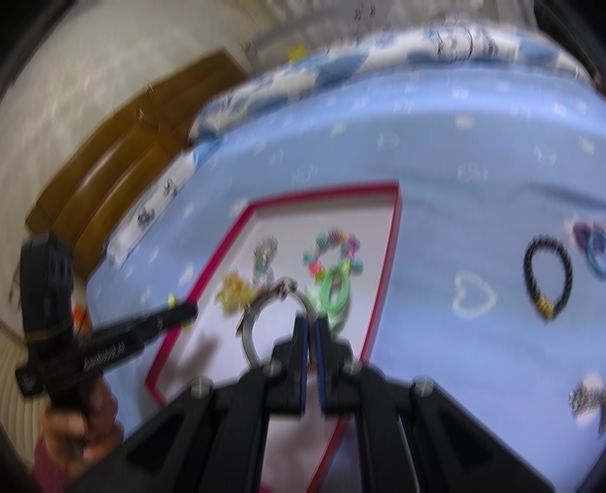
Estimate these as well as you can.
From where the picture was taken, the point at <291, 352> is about 9 centimeters away.
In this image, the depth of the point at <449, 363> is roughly 12 centimeters.
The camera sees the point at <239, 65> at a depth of 128 centimeters.
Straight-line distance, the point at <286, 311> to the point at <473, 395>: 17 centimeters.
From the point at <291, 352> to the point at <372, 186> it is 20 centimeters.
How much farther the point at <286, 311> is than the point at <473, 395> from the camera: 11 centimeters.
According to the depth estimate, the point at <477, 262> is 15 centimeters from the camera.
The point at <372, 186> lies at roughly 23 centimeters from the camera.
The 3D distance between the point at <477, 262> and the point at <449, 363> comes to 8 centimeters.
